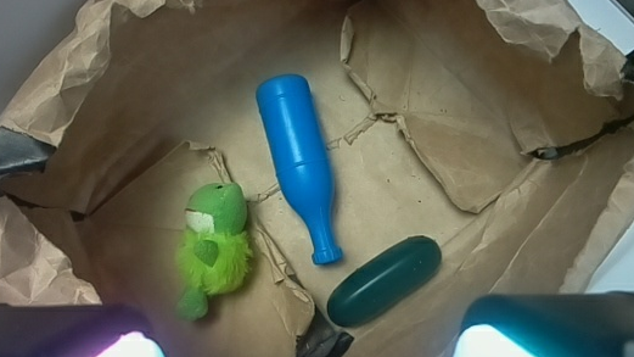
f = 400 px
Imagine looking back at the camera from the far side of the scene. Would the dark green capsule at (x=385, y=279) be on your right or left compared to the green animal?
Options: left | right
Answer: left
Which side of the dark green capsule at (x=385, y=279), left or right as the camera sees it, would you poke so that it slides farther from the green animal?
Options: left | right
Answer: left
